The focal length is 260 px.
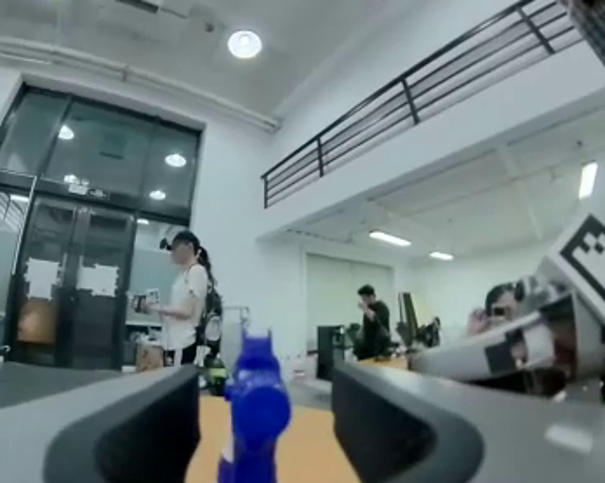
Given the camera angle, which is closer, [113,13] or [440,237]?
[113,13]

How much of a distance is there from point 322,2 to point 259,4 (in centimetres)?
84.1

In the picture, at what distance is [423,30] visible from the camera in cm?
255.8

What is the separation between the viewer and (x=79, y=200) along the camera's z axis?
2544 millimetres

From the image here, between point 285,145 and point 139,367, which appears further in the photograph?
point 285,145

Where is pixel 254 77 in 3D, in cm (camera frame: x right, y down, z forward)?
(-71.6, -277.7, 392.9)

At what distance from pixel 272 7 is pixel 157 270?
12.939 ft

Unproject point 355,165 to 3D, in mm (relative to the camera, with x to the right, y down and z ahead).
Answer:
(615, -853, 2951)

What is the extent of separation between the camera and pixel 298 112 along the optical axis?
13.237 feet

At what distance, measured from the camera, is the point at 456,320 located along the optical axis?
4991mm

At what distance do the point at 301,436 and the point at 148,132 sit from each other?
13.837ft

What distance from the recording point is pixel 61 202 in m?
2.382

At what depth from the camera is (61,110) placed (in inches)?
96.90

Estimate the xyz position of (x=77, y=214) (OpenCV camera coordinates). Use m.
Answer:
(-2.763, -0.338, 2.506)

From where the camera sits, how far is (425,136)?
93.72 inches

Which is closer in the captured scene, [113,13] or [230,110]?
[113,13]

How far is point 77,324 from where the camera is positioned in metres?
2.278

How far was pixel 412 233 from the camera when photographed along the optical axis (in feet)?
14.564

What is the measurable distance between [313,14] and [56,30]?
360.0cm

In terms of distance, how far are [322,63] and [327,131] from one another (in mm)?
1198

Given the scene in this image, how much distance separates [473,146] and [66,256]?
4.388 meters
